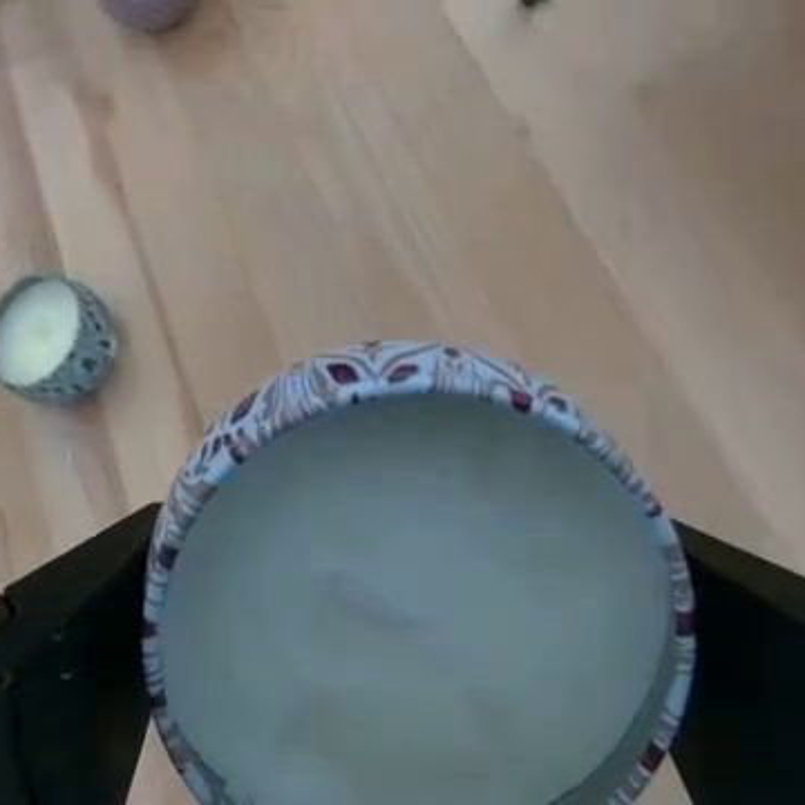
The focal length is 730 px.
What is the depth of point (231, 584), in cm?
7.6
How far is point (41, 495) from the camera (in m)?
0.359
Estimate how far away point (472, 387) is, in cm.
7.0
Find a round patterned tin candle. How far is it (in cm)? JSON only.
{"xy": [417, 586], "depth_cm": 7.6}
